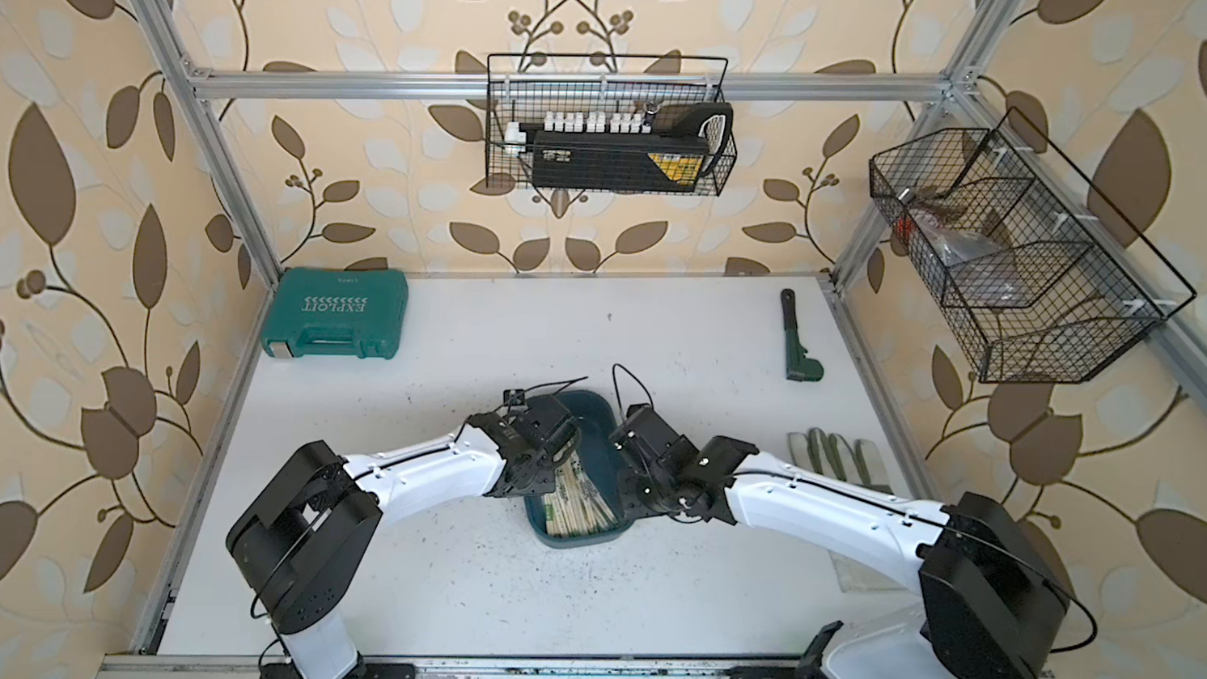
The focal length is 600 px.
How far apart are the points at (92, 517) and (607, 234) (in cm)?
94.3
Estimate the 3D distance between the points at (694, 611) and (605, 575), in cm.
13.3
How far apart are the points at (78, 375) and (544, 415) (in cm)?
57.6
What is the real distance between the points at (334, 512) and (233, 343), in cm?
71.9
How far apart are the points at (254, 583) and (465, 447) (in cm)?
21.9
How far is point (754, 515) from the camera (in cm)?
57.7
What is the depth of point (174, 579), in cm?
90.3
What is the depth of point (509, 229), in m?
1.170
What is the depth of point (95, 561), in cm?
76.8
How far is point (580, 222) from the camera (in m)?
1.155
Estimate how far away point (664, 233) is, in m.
1.183
